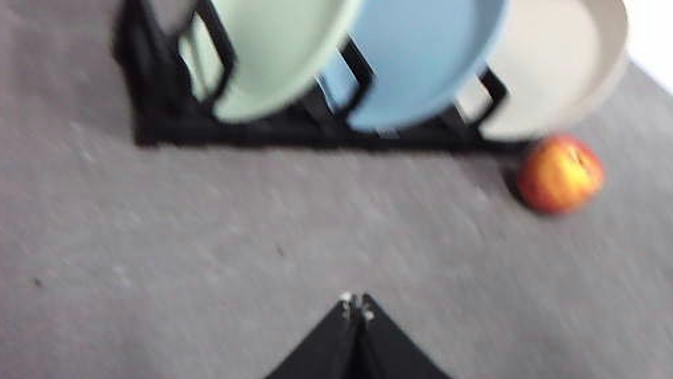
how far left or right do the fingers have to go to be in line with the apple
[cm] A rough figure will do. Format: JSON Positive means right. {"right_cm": 18}
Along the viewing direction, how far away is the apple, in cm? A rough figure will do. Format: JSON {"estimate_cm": 54}
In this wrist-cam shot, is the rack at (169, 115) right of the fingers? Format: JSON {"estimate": false}
